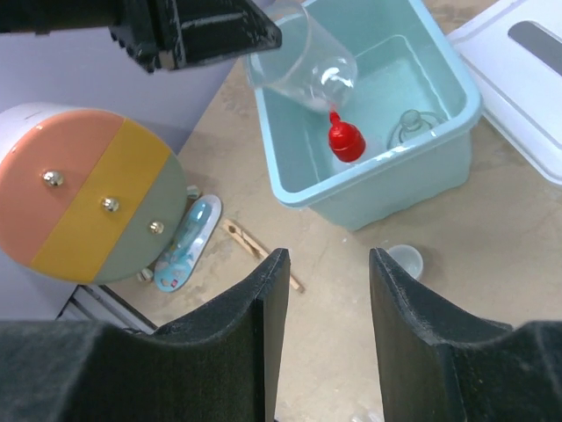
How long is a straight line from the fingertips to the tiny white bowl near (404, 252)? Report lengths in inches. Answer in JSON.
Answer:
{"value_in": 11}
